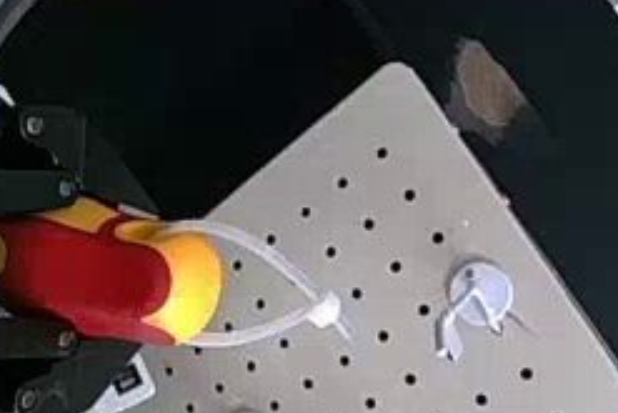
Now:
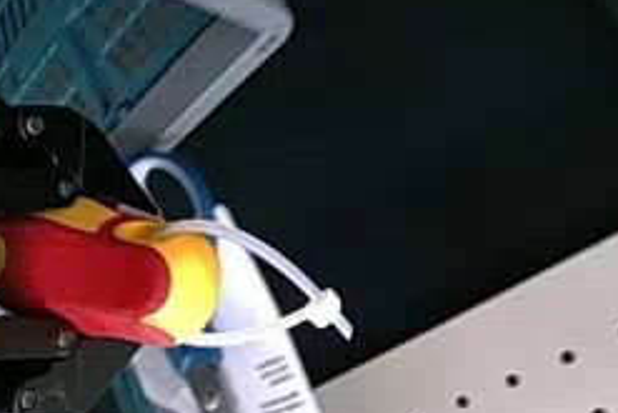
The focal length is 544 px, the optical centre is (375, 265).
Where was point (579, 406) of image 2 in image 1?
[318, 248]
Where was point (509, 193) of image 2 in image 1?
[266, 103]
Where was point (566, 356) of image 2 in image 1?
[305, 212]
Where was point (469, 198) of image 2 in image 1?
[239, 112]
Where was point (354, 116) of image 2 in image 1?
[150, 58]
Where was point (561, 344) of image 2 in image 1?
[300, 204]
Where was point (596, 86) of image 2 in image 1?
[316, 14]
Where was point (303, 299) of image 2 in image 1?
hidden
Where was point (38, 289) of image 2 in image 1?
on the gripper
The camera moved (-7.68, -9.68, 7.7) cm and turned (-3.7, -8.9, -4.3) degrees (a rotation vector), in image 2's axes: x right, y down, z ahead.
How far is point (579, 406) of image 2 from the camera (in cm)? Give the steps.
Same point in image 1: (318, 248)
Lens distortion: small
With the camera's turn undone = (318, 248) rotated by (3.7, 8.9, 4.3) degrees = (405, 212)
Shift in y = 212 - 406 = -194 px
Pixels from centre = 212 - 265 = -53 px
Depth = (focal length · move down - pixels from centre · move ahead) / shift = (544 · (-9.68) - (-53) · 7.7) / (-194) = (-5265.92 - (-408.1)) / (-194) = -4857.82 / (-194) = 25.0 cm
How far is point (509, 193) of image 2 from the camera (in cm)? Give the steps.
Same point in image 1: (266, 103)
Lens distortion: small
With the camera's turn undone = (266, 103) rotated by (3.7, 8.9, 4.3) degrees = (364, 62)
Shift in x = 364 - 509 = -145 px
Pixels from centre = 364 - 375 = -11 px
Depth = (focal length · move right - pixels from centre · move ahead) / shift = (544 · (-7.68) - (-11) · 7.7) / (-145) = (-4177.92 - (-84.7)) / (-145) = -4093.22 / (-145) = 28.2 cm
